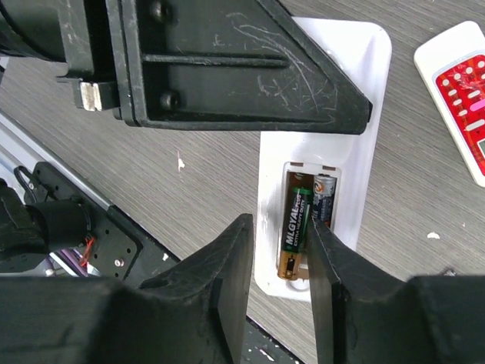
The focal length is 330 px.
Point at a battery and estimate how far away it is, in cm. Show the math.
Position in the image: (299, 204)
Opposite edges: (287, 279), (301, 187)
Span in the image = sqrt((301 - 287)^2 + (279 - 187)^2) = 93 px
Physical span ≈ 4.3 cm
Distance = focal length * physical span / span in the image = 330 * 4.3 / 93 = 15.3 cm
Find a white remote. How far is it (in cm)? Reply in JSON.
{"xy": [460, 68], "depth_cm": 27.2}
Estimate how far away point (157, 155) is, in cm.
39.7
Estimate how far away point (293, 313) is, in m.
0.356
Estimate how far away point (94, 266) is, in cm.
43.3
